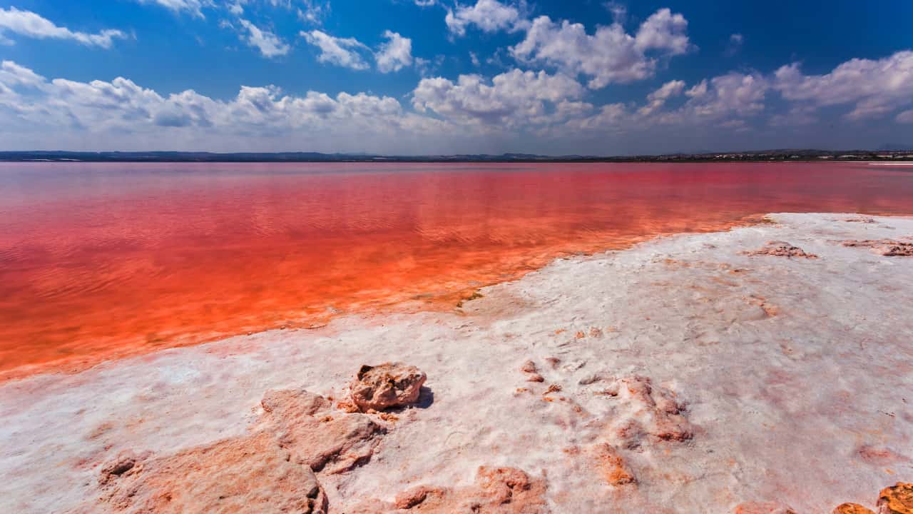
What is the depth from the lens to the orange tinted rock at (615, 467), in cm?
285.0
